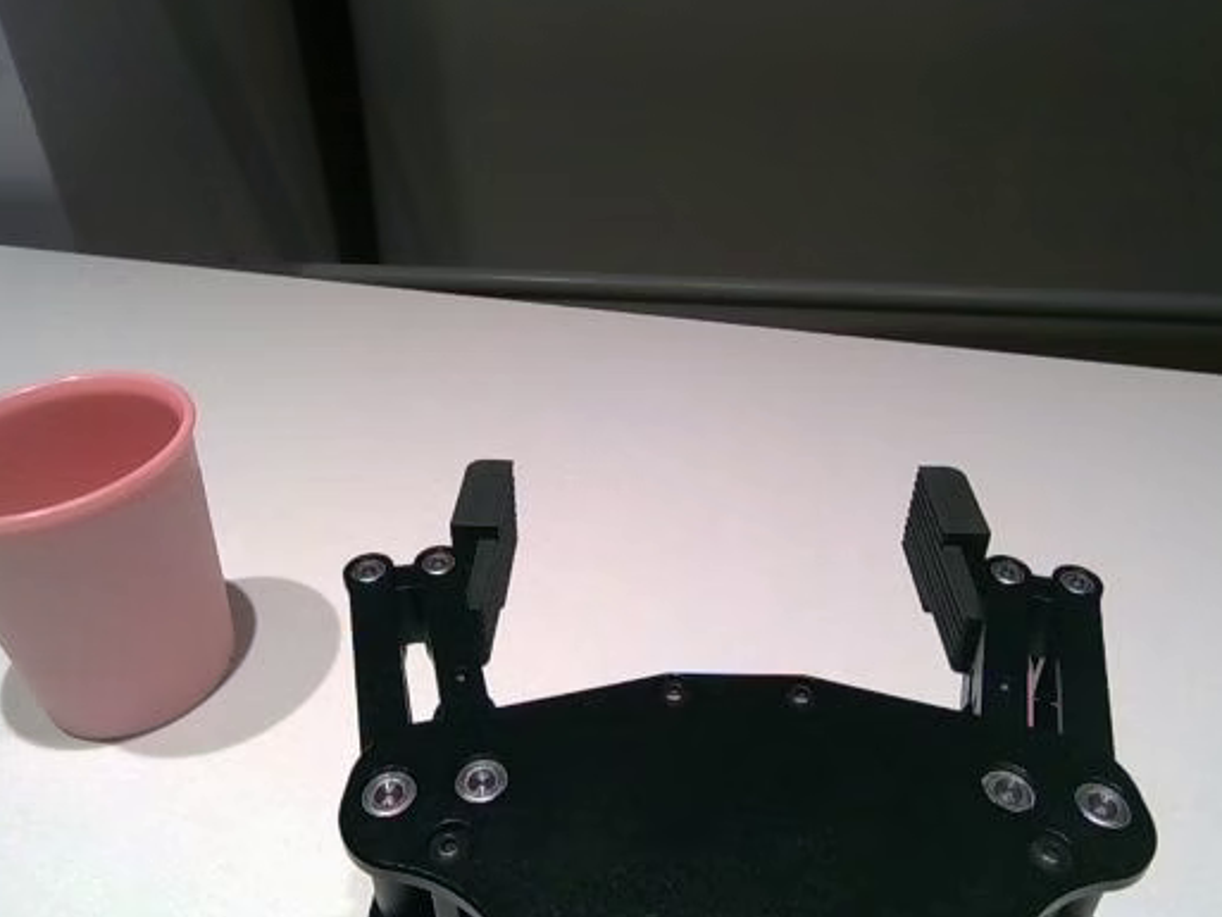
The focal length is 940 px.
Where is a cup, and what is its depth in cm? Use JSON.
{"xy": [77, 513], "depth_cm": 21.3}
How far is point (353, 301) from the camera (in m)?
0.488
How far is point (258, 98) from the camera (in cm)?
84.0
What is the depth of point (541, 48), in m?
0.859
